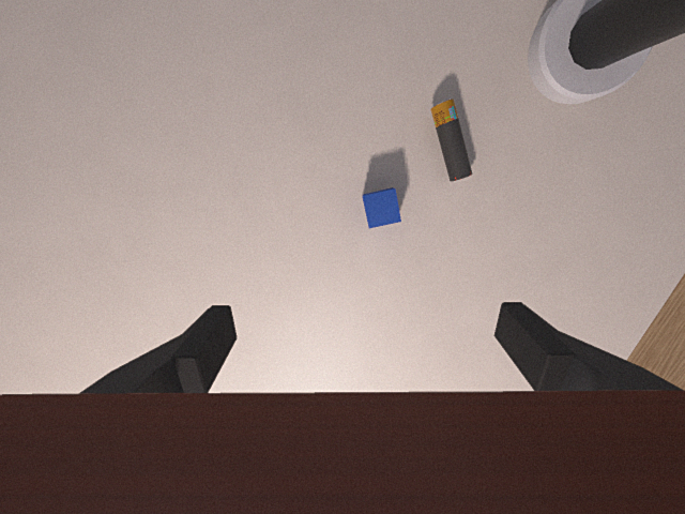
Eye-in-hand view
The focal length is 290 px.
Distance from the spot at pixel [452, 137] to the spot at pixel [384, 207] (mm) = 86
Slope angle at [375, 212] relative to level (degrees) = 0
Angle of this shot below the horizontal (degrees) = 74
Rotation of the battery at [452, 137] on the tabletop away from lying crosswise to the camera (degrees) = 70
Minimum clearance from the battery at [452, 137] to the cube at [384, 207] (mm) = 54
